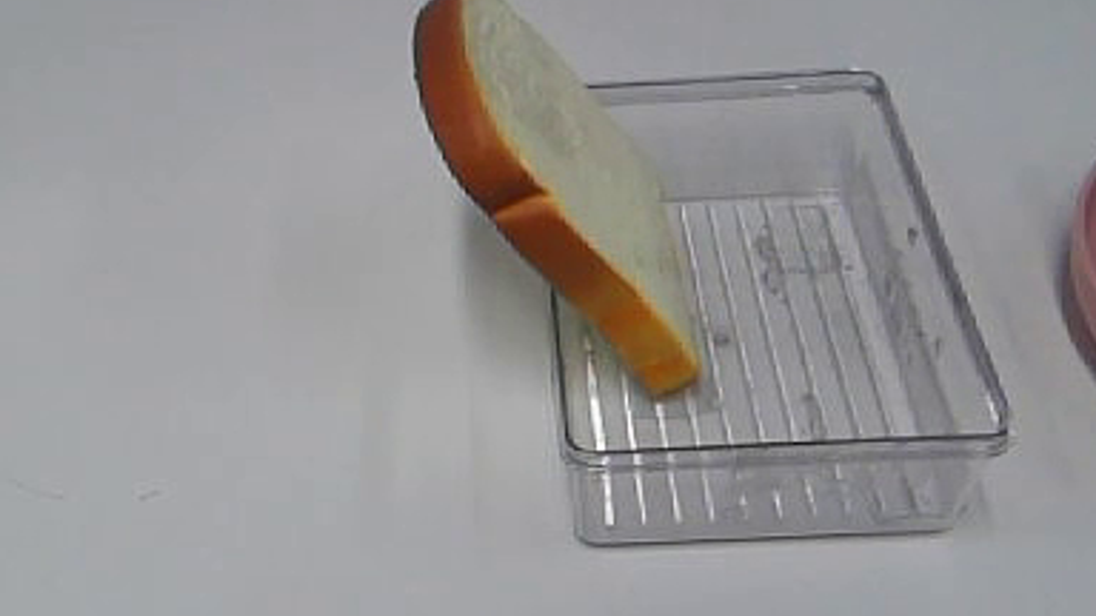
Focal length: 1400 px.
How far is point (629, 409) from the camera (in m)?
0.491
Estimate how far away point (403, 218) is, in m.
0.567
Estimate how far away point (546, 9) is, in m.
0.665
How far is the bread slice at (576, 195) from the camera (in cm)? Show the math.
True size ≈ 14.0 cm
Endpoints: (419, 18), (695, 330)
Apparent size = √((695 − 419)² + (330 − 18)²) = 417 px
Depth = focal length × true size / apparent size = 1400 × 14.0 / 417 = 47.0 cm
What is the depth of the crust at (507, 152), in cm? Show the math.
True size ≈ 14.5 cm
Endpoints: (422, 13), (652, 391)
Apparent size = √((652 − 422)² + (391 − 13)²) = 442 px
Depth = focal length × true size / apparent size = 1400 × 14.5 / 442 = 45.9 cm
